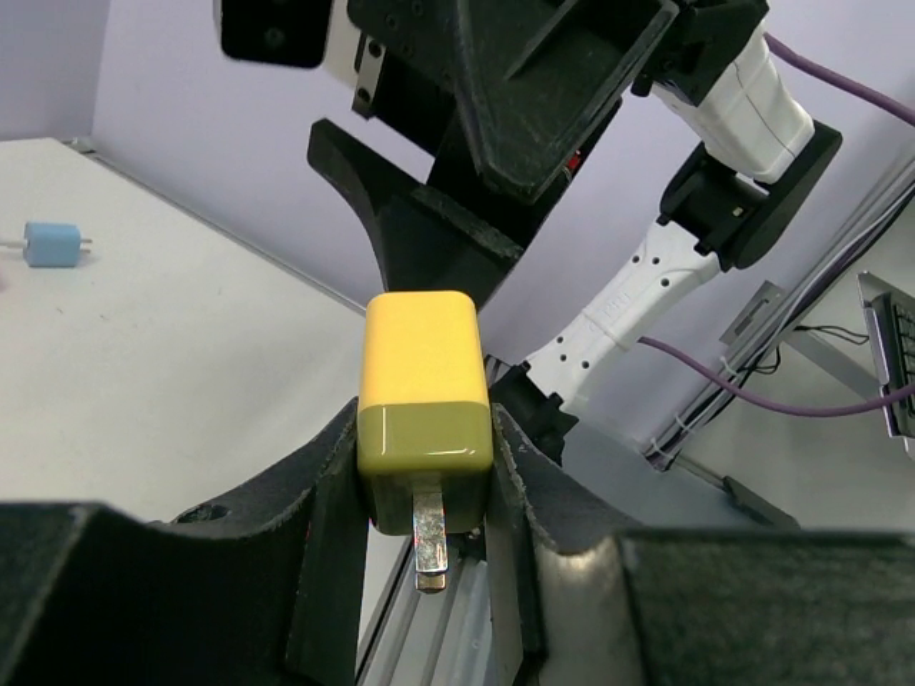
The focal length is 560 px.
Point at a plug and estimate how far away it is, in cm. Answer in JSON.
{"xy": [55, 245], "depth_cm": 56.7}
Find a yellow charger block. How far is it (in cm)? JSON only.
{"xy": [423, 383], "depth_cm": 11.9}
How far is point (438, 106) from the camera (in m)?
0.223
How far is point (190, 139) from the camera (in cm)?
83.1
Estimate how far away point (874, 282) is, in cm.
57.7
